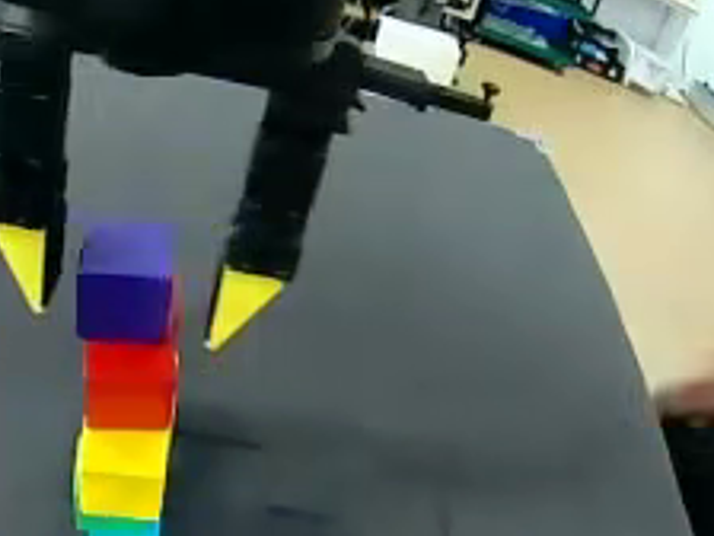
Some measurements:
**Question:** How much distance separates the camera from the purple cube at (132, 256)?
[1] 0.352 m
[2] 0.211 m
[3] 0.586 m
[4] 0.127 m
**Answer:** [2] 0.211 m

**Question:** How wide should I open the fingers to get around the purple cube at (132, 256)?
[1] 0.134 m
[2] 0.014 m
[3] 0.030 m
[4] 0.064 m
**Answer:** [3] 0.030 m

